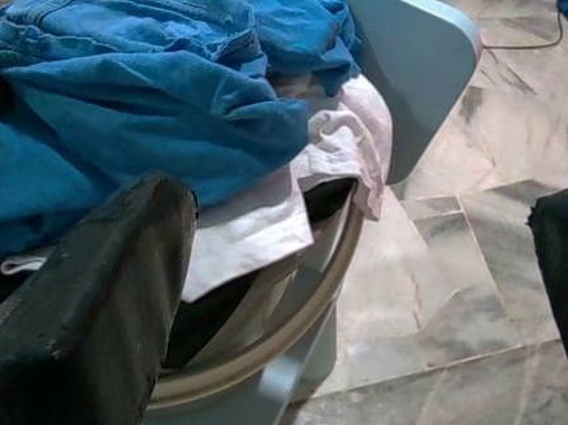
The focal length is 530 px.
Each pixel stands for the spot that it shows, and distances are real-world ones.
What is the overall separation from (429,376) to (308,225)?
70.5cm

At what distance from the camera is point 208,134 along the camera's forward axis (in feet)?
0.960

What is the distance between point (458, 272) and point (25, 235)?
3.020 ft

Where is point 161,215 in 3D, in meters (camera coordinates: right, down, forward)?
(-0.019, 0.000, 0.086)

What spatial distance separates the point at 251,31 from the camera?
0.997 ft

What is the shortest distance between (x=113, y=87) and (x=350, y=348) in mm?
752

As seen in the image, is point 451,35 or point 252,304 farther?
point 451,35

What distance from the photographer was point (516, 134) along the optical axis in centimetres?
129.4

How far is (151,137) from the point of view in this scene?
0.286m

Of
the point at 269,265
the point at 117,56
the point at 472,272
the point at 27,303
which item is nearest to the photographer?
the point at 27,303

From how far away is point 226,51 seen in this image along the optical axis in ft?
0.966

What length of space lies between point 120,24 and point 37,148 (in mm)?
84

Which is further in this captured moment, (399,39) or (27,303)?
(399,39)

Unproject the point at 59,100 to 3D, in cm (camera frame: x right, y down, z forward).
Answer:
(-11.2, -5.6, 27.3)

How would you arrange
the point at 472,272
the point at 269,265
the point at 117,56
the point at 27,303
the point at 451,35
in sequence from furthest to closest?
1. the point at 472,272
2. the point at 451,35
3. the point at 269,265
4. the point at 117,56
5. the point at 27,303

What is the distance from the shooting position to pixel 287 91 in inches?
13.98

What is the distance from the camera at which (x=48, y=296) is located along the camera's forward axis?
0.211ft

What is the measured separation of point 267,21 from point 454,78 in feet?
0.615

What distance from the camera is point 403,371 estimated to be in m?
0.926

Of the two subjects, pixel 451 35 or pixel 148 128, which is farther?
pixel 451 35

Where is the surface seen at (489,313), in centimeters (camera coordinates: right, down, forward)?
(39.9, 19.8, 100.8)

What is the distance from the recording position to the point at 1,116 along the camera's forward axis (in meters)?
0.279

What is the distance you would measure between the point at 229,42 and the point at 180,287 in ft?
0.729
